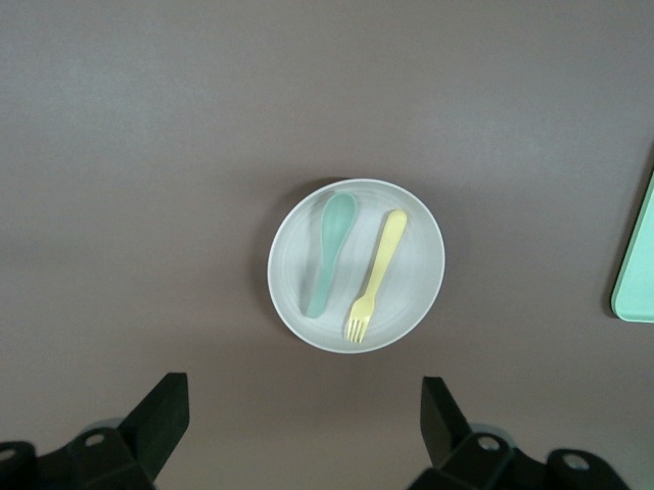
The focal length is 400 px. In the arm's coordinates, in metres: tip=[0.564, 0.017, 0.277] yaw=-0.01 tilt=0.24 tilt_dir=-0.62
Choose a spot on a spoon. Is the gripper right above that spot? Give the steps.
Spoon: at (339, 213)
Going straight down, the gripper lands at: (271, 256)
Gap right in the picture ≈ 0.076 m
Gap up in the picture ≈ 0.040 m
Picture right, in the arm's axes = (cos(yaw), sin(yaw)) = (cos(-0.01), sin(-0.01)) = (1.000, -0.010)
Picture up, in the arm's axes = (-sin(yaw), cos(yaw)) = (0.010, 1.000)
Move = gap right * picture right + gap up * picture up = 0.076 * (1.000, -0.010) + 0.040 * (0.010, 1.000) = (0.076, 0.039) m
Target = tip + move = (0.564, 0.017) + (0.076, 0.039) = (0.640, 0.056) m
Length of the move = sqrt(0.076^2 + 0.039^2) = 0.085 m
Lined up (within 0.02 m)? 0.085 >= 0.02, so no
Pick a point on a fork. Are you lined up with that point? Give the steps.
Fork: at (362, 310)
Going straight down, the gripper lands at: (271, 256)
Gap right in the picture ≈ 0.104 m
Gap up in the picture ≈ -0.077 m
Picture right, in the arm's axes = (cos(yaw), sin(yaw)) = (cos(-0.01), sin(-0.01)) = (1.000, -0.010)
Picture up, in the arm's axes = (-sin(yaw), cos(yaw)) = (0.010, 1.000)
Move = gap right * picture right + gap up * picture up = 0.104 * (1.000, -0.010) + (-0.077) * (0.010, 1.000) = (0.103, -0.078) m
Target = tip + move = (0.564, 0.017) + (0.103, -0.078) = (0.667, -0.061) m
Length of the move = sqrt(0.103^2 + (-0.078)^2) = 0.129 m
Lined up (within 0.02 m)? 0.129 >= 0.02, so no
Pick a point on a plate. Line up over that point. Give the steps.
Plate: at (412, 281)
Going straight down, the gripper lands at: (271, 256)
Gap right in the picture ≈ 0.165 m
Gap up in the picture ≈ -0.046 m
Picture right, in the arm's axes = (cos(yaw), sin(yaw)) = (cos(-0.01), sin(-0.01)) = (1.000, -0.010)
Picture up, in the arm's axes = (-sin(yaw), cos(yaw)) = (0.010, 1.000)
Move = gap right * picture right + gap up * picture up = 0.165 * (1.000, -0.010) + (-0.046) * (0.010, 1.000) = (0.165, -0.048) m
Target = tip + move = (0.564, 0.017) + (0.165, -0.048) = (0.729, -0.031) m
Length of the move = sqrt(0.165^2 + (-0.048)^2) = 0.172 m
Lined up before the move (within 0.02 m)? 0.172 >= 0.02, so no
